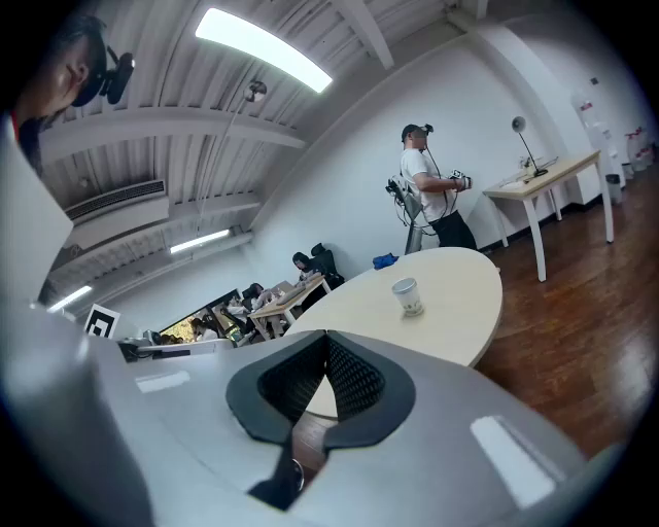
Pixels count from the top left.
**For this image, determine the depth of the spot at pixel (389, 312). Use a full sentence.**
The distance from the camera to the spot at pixel (389, 312) comes out to 0.49 m.

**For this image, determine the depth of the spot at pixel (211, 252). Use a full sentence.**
The distance from the camera to the spot at pixel (211, 252) comes out to 3.13 m.

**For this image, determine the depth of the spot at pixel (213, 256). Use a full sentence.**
The distance from the camera to the spot at pixel (213, 256) comes out to 3.64 m.

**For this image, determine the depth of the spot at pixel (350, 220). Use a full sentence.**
The distance from the camera to the spot at pixel (350, 220) comes out to 2.23 m.

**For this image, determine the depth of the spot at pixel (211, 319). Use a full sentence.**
The distance from the camera to the spot at pixel (211, 319) comes out to 1.81 m.

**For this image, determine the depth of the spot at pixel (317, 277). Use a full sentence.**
The distance from the camera to the spot at pixel (317, 277) comes out to 2.04 m.

